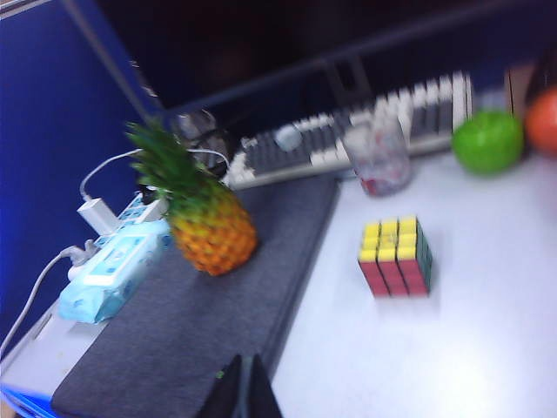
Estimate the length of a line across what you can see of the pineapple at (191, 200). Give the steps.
Physical span: about 21.7 cm
Opposite edges: (136, 123), (238, 266)
Apparent span = sqrt((238 - 136)^2 + (266 - 123)^2) = 176 px
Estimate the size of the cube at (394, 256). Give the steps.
Physical span: about 7.9 cm
Opposite edges: (394, 219), (396, 295)
Apparent span = sqrt((396 - 394)^2 + (295 - 219)^2) = 76 px
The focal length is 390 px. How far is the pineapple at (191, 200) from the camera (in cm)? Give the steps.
Depth = focal length * physical span / apparent span = 390 * 21.7 / 176 = 48.1 cm
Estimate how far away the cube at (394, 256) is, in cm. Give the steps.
Depth = focal length * physical span / apparent span = 390 * 7.9 / 76 = 40.5 cm
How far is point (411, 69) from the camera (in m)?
0.669
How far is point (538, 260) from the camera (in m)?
0.375
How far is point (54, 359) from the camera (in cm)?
59.7
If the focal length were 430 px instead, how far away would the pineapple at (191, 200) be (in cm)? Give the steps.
Depth = focal length * physical span / apparent span = 430 * 21.7 / 176 = 53.0 cm
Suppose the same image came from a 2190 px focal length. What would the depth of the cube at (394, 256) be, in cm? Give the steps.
Depth = focal length * physical span / apparent span = 2190 * 7.9 / 76 = 227.6 cm
